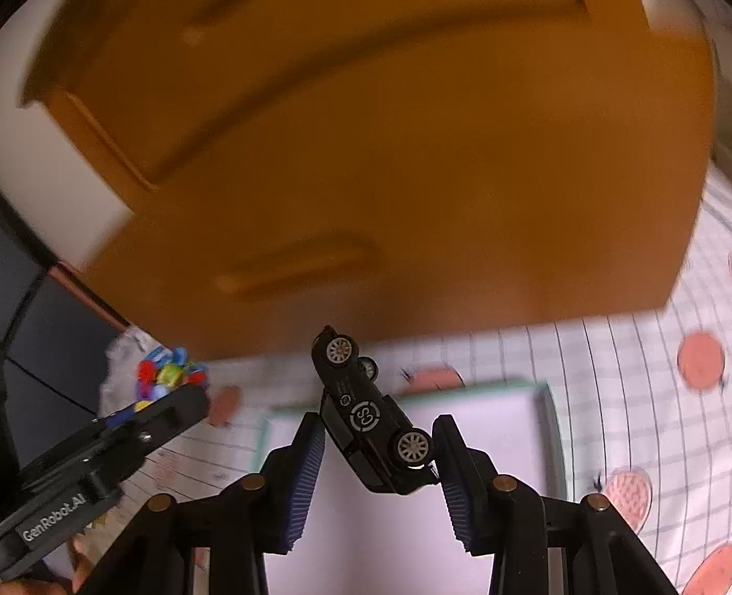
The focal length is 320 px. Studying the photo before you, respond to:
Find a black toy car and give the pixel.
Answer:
(369,418)

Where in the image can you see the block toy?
(172, 373)

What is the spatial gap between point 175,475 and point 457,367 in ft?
1.463

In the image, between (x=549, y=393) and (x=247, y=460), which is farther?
(x=247, y=460)

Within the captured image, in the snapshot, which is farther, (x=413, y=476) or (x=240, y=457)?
(x=240, y=457)

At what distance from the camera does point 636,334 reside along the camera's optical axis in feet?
0.798

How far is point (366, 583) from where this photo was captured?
0.204 meters

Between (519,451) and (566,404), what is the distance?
0.202ft

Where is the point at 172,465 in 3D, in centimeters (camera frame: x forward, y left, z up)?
(39.7, 31.4, -26.2)

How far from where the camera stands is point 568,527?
5.6 cm

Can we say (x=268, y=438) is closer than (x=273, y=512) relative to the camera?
No

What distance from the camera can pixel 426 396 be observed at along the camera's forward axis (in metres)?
0.295

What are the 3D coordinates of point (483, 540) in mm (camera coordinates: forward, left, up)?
(60, -30, -60)

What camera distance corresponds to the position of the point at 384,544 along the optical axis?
22.4cm

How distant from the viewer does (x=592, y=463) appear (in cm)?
19.4

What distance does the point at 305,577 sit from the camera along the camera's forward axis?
22.5 cm

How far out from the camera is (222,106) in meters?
0.199

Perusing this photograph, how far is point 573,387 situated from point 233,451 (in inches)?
16.26

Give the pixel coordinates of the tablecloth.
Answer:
(684, 439)
